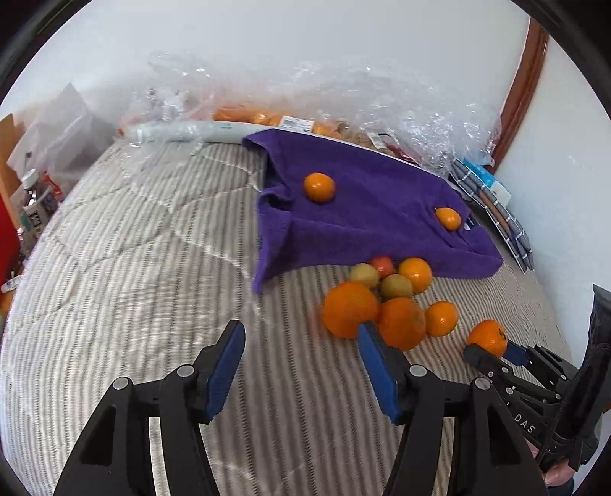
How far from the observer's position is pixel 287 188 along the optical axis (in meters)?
0.24

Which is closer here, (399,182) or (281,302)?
(281,302)

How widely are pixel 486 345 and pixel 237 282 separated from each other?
0.702 feet

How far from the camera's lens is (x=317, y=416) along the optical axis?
12.0 centimetres

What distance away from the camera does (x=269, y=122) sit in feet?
1.16

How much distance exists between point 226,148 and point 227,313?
0.26m

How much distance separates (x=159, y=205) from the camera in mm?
200

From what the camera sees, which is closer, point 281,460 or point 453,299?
point 281,460

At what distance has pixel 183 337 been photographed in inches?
5.19

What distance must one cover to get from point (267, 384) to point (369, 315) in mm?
78

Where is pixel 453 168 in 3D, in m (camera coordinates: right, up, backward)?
(0.329, 0.206, -0.400)

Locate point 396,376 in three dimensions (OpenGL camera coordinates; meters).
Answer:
(0.033, -0.039, -0.070)

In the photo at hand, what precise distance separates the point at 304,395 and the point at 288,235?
0.355 ft

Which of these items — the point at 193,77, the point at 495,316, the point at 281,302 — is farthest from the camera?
the point at 193,77

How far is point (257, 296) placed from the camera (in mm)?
166

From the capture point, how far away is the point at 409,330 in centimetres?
14.6

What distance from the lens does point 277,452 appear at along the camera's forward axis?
101mm

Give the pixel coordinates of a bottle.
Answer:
(36, 206)
